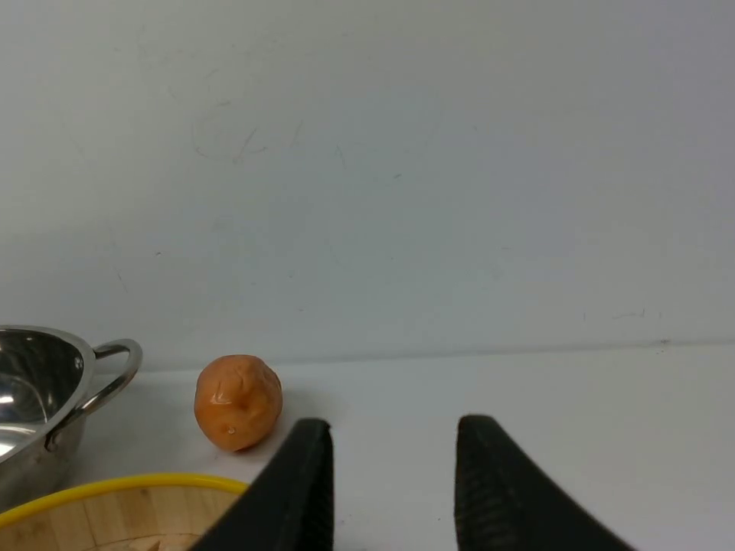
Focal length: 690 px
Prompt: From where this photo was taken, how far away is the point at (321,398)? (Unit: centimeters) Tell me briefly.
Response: The camera is separated from the point at (321,398) by 56.0cm.

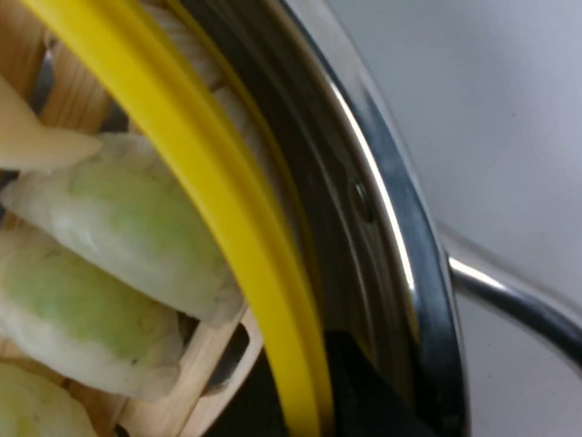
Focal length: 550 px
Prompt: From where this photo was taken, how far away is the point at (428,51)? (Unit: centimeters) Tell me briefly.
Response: The camera is separated from the point at (428,51) by 16.0cm.

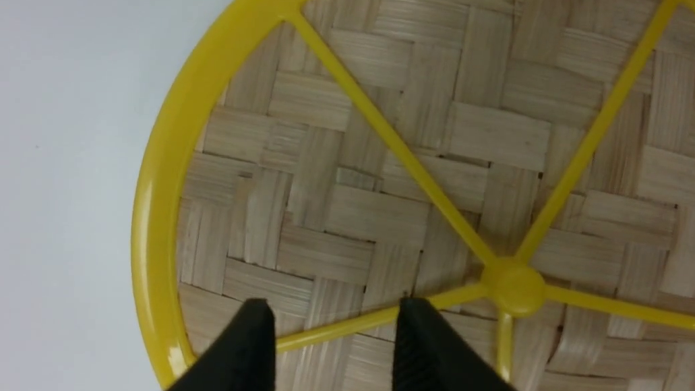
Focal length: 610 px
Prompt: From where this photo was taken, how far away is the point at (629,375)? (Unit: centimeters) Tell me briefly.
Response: The camera is separated from the point at (629,375) by 18.9cm.

